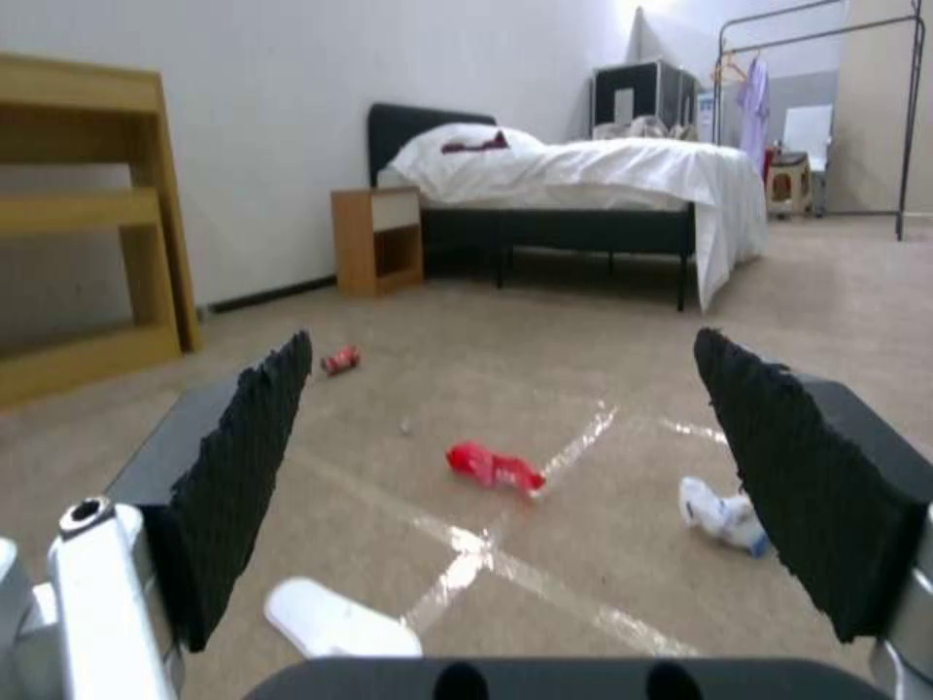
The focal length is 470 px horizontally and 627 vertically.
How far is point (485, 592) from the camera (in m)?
0.73
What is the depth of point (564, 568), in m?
0.77
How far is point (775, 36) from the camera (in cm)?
531.4
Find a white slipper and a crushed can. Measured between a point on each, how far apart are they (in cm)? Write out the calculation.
White slipper: at (335, 616), depth ≈ 69.3 cm
Crushed can: at (340, 361), depth ≈ 158.7 cm
Difference in the image plane ≈ 35.7 cm
Depth difference = 158.7 − 69.3 = 89.4 cm
Total distance = √(difference in the image plane² + depth difference²) = √(35.7² + 89.4²) = 96.3 cm
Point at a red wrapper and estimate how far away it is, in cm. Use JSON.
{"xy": [493, 467], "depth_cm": 97.7}
